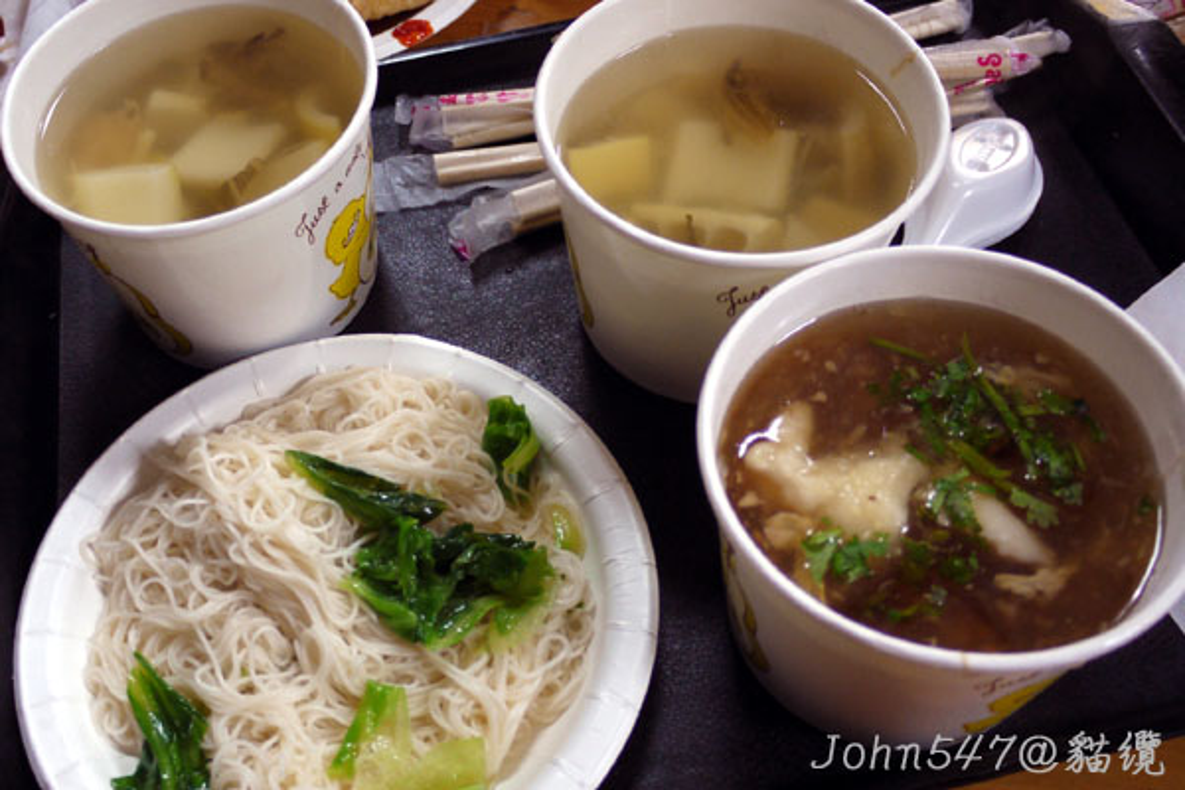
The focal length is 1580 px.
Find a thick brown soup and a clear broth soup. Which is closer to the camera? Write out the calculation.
Thick brown soup: at (947, 474), depth ≈ 44.5 cm
Clear broth soup: at (739, 141), depth ≈ 52.0 cm
Depths: 44.5 < 52.0
Closer: thick brown soup
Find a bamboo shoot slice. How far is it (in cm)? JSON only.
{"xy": [131, 194], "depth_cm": 50.4}
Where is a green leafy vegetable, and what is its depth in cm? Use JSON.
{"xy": [431, 561], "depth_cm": 47.9}
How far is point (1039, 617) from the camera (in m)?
0.42
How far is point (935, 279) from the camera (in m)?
0.46
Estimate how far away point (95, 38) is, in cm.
52.4
